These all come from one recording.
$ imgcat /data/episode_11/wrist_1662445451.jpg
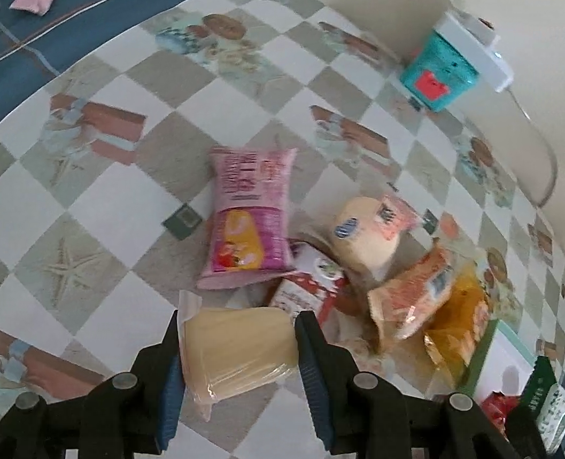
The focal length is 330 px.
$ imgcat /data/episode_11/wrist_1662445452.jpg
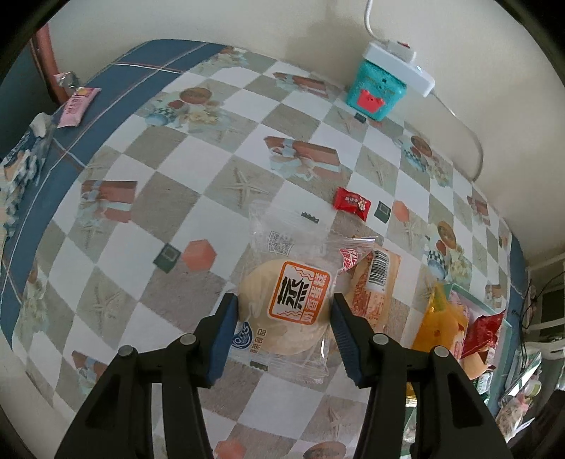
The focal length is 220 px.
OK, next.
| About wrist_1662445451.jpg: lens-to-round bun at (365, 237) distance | 23 cm |
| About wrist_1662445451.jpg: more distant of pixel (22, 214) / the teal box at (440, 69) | The teal box at (440, 69) |
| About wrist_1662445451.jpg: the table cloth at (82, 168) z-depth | 21 cm |
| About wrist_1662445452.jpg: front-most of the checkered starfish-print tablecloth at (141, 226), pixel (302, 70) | The checkered starfish-print tablecloth at (141, 226) |
